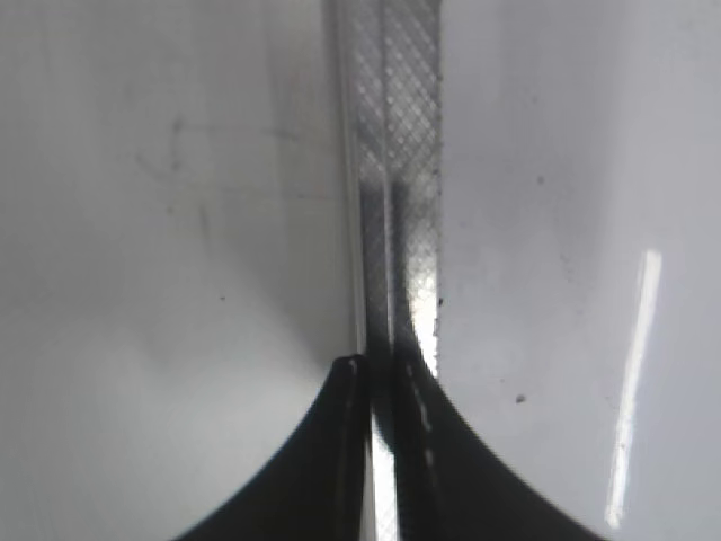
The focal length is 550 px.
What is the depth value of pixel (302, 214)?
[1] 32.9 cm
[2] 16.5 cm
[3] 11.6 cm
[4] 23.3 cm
3
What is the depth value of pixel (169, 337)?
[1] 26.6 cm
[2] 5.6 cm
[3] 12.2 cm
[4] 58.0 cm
3
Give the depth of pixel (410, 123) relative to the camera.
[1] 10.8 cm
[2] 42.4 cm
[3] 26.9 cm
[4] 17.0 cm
1
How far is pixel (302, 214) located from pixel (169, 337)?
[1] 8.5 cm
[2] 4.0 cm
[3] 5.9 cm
2
